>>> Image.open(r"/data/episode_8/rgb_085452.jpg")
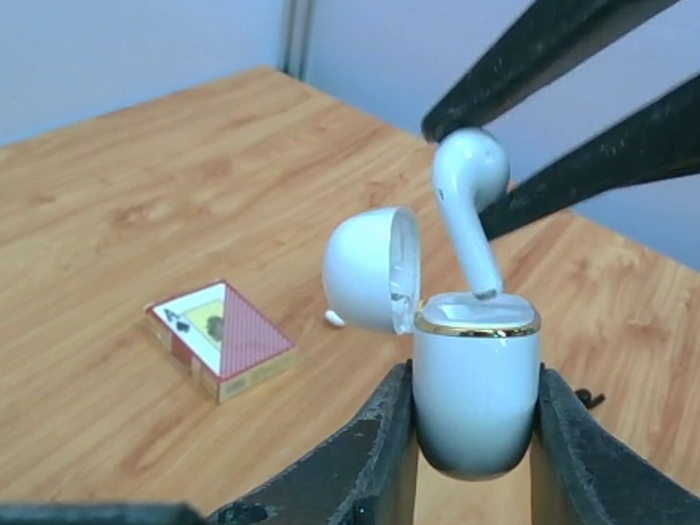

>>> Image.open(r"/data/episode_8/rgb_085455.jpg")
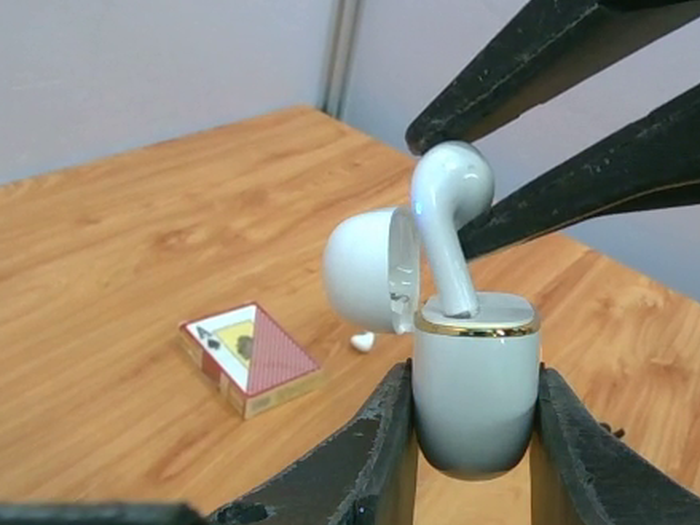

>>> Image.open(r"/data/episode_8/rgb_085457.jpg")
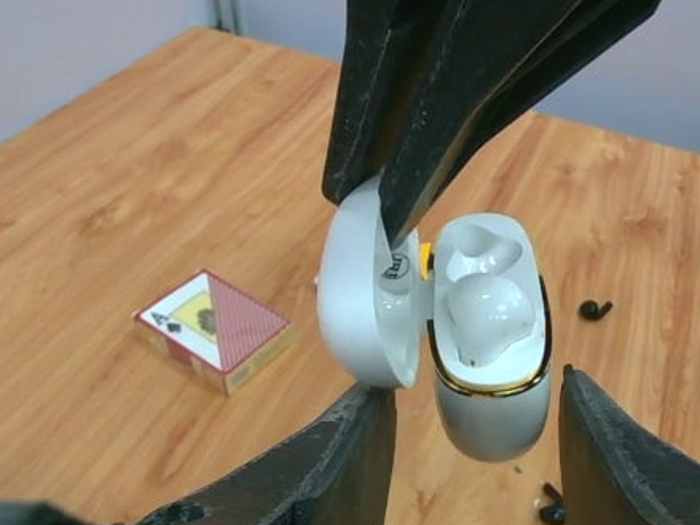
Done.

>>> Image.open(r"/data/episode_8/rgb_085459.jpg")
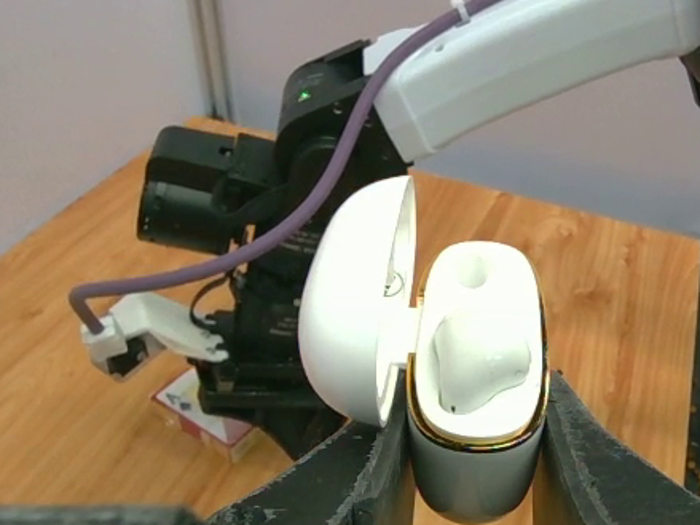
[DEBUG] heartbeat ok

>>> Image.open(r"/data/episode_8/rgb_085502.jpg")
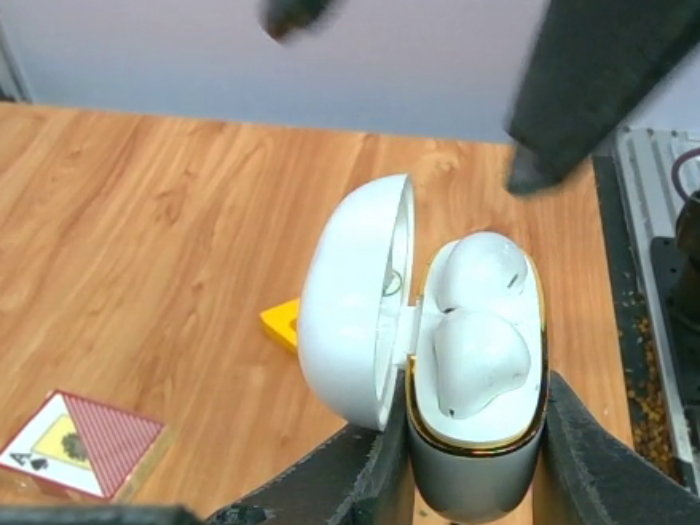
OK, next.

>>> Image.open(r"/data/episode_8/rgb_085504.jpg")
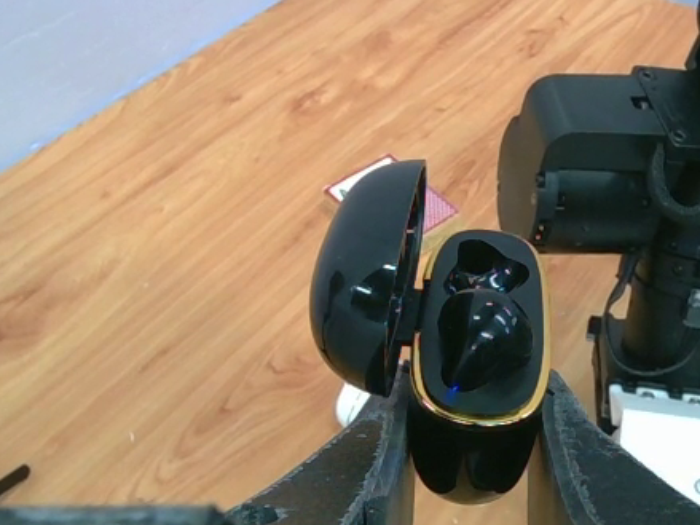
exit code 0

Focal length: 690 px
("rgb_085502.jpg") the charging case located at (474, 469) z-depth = 99 millimetres
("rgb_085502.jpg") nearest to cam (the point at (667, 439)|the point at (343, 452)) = the point at (343, 452)
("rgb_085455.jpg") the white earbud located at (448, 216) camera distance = 117 millimetres
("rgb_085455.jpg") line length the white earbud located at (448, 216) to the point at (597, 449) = 46 millimetres
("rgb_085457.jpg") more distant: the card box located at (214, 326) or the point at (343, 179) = the card box located at (214, 326)
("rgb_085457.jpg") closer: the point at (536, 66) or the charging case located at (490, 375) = the charging case located at (490, 375)
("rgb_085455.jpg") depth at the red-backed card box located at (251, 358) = 524 millimetres
